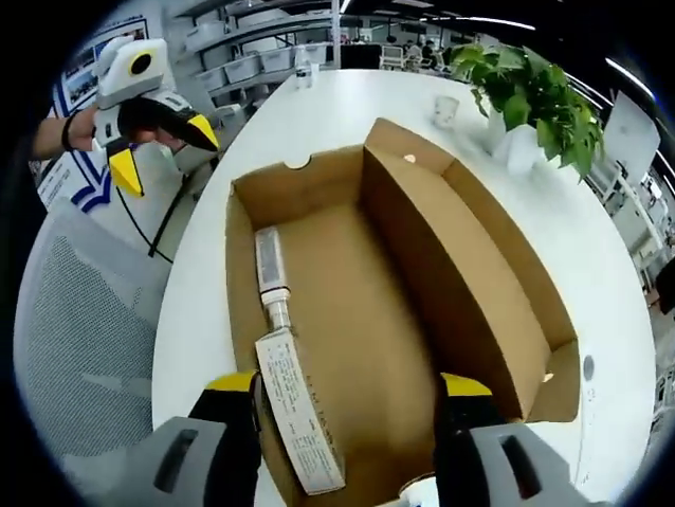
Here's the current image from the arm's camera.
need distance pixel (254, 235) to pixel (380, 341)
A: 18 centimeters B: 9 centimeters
A
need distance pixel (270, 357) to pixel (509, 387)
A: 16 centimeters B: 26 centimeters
A
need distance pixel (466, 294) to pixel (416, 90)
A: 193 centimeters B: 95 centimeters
B
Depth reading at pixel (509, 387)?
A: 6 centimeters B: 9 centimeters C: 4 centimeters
B
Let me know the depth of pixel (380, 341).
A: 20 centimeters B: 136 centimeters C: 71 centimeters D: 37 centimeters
A
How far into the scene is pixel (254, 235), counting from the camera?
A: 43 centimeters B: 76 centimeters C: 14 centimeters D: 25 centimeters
D
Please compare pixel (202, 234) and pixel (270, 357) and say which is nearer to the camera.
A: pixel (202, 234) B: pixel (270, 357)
B
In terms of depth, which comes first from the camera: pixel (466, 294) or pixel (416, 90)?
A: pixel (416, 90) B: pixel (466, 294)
B
